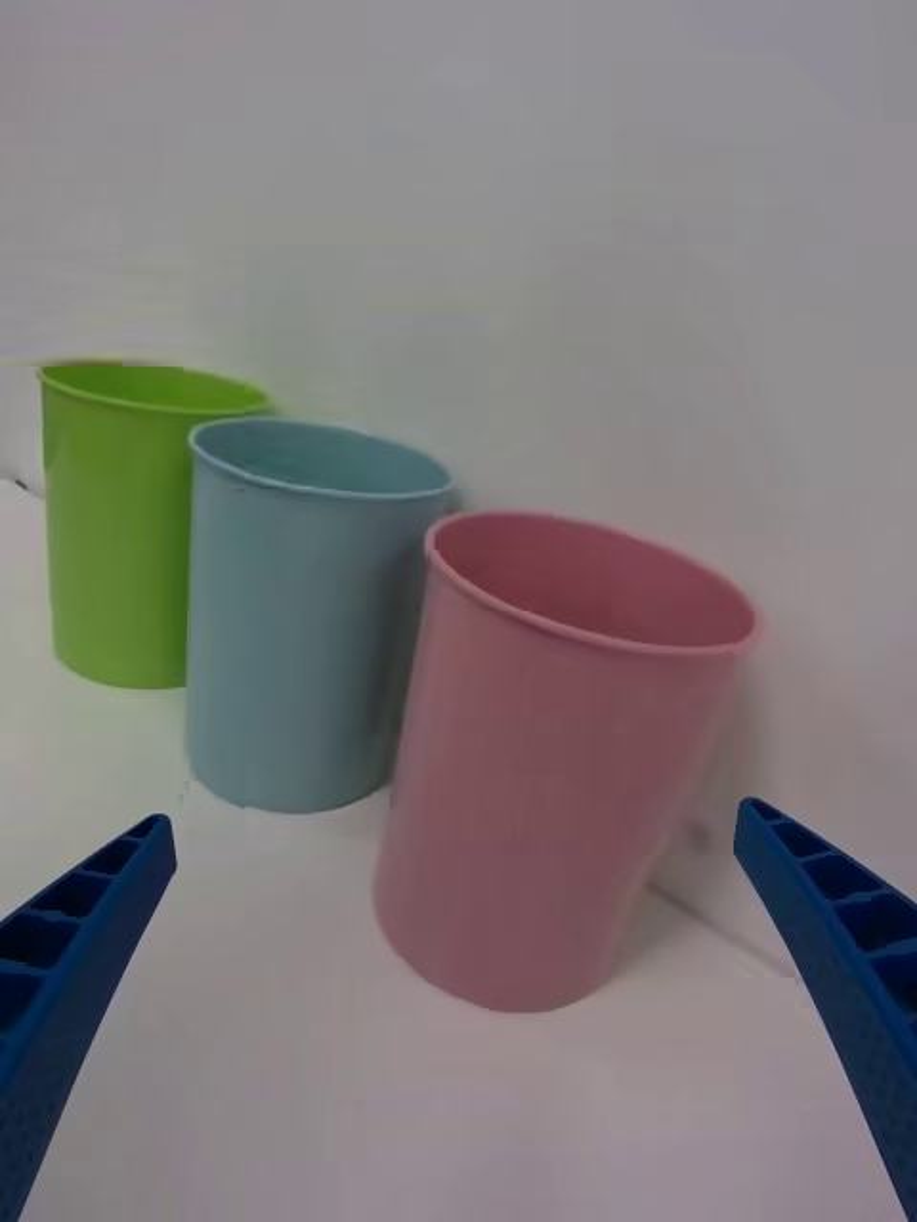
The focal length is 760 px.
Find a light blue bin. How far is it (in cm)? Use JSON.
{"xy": [306, 579], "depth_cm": 41.6}
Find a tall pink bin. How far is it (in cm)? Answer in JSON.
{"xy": [554, 715], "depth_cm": 30.9}
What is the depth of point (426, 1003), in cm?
38.0
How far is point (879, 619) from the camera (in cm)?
38.1
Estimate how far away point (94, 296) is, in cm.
71.5
